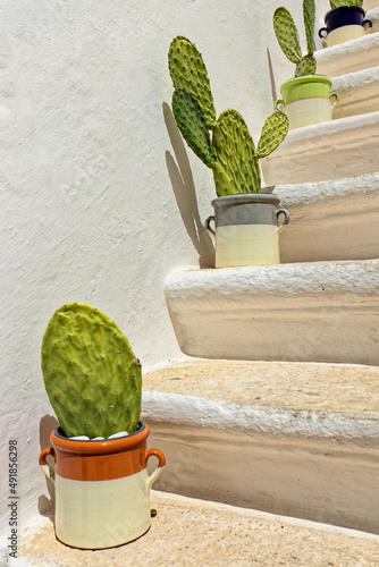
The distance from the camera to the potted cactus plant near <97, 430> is 1.30 meters.
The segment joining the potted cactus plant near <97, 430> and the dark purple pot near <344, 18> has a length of 1.89 meters.
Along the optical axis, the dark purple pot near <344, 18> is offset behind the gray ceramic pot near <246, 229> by 0.90 meters.
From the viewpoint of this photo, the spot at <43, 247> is 1.46 meters away.
